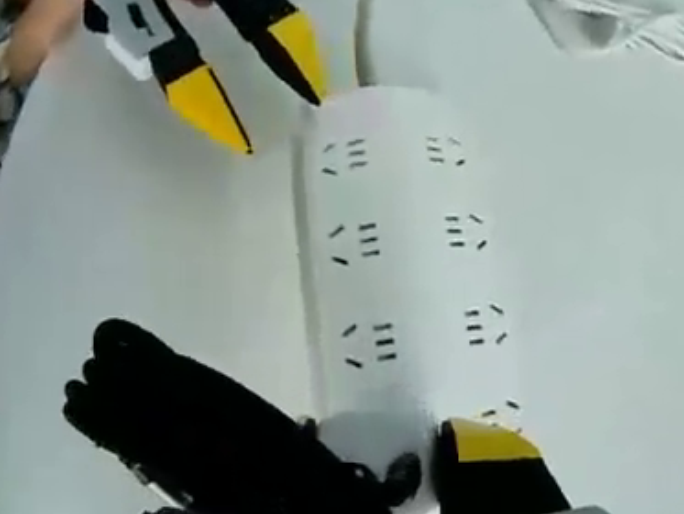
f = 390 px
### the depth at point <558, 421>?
It's about 176 mm away.

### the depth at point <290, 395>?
It's about 180 mm away.

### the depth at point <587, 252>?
It's about 205 mm away.

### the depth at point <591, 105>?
It's about 237 mm away.

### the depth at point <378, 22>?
It's about 255 mm away.

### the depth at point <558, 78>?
It's about 245 mm away.

